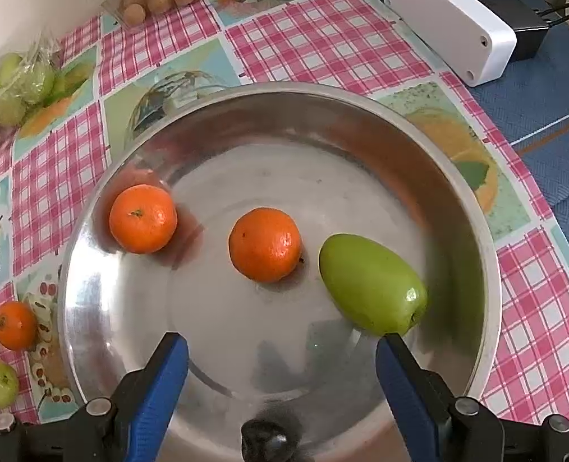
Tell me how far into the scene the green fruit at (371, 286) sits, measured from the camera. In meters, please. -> 0.14 m.
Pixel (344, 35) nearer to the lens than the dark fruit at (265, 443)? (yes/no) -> No.
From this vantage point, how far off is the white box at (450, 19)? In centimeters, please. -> 18 cm.
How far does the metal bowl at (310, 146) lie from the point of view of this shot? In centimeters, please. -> 20 cm.
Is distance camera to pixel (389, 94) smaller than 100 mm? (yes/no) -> No.
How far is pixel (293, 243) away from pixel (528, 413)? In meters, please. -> 0.16 m.
